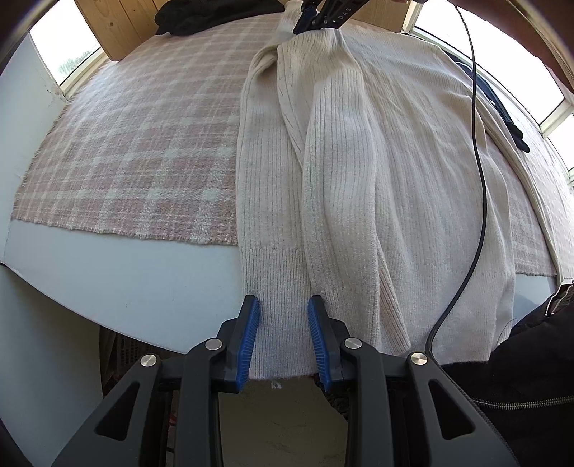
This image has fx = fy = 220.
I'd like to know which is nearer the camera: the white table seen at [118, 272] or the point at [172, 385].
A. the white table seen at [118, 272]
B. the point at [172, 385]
B.

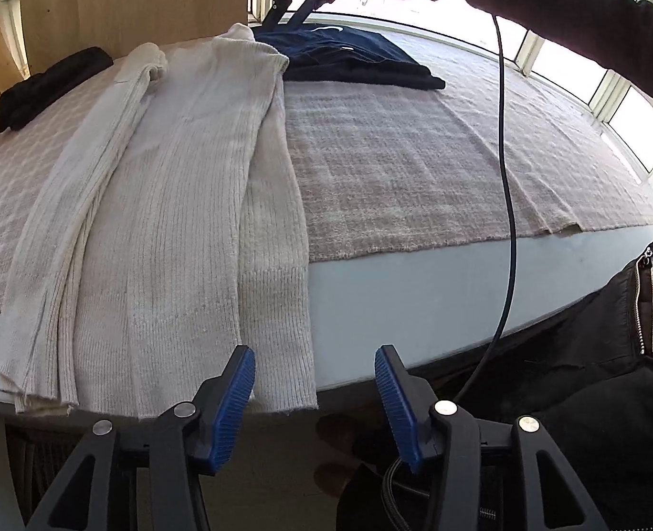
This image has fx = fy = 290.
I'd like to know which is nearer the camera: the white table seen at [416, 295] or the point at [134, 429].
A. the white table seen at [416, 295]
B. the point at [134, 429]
B.

